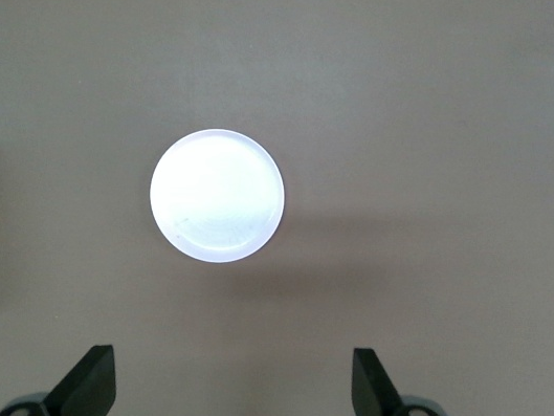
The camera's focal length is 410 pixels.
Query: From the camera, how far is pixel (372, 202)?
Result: 0.576 m
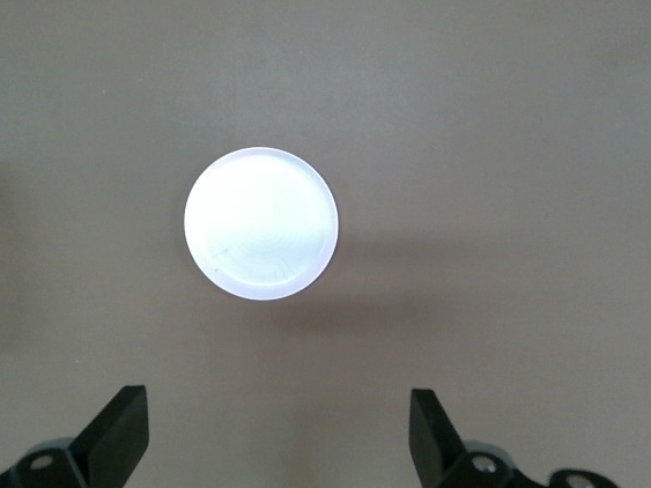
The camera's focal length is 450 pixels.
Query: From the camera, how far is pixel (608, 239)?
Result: 0.556 m
